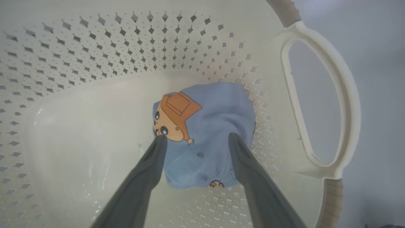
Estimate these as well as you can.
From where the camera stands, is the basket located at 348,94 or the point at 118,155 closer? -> It looks like the basket located at 348,94 is nearer.
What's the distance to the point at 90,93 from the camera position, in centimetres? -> 18.5 cm.
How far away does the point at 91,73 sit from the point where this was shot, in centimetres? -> It's roughly 15.8 cm from the lens.
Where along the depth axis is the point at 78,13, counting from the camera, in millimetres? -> I'd estimate 94 mm.
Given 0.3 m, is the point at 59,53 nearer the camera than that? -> Yep.
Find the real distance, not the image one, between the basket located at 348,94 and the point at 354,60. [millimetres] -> I get 359 mm.
